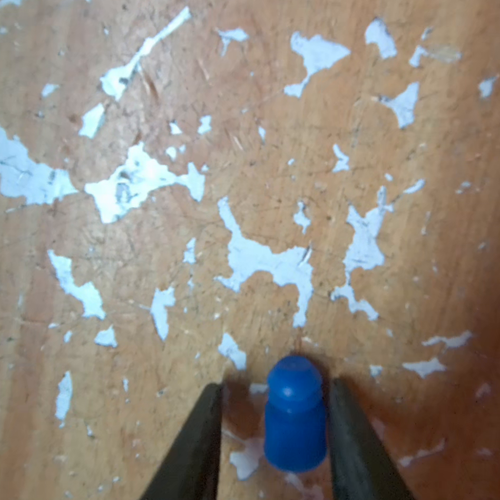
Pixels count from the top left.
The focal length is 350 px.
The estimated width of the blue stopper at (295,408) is 15 mm.
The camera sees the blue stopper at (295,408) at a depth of 86 mm.
